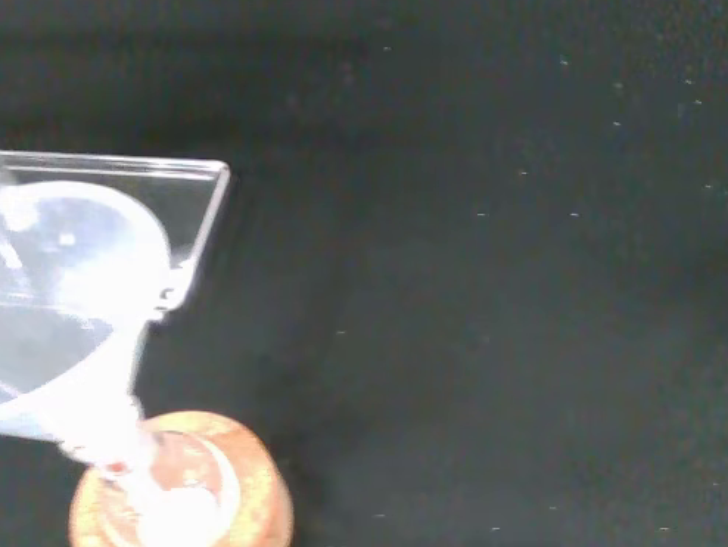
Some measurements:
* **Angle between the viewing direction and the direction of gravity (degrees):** 39 degrees
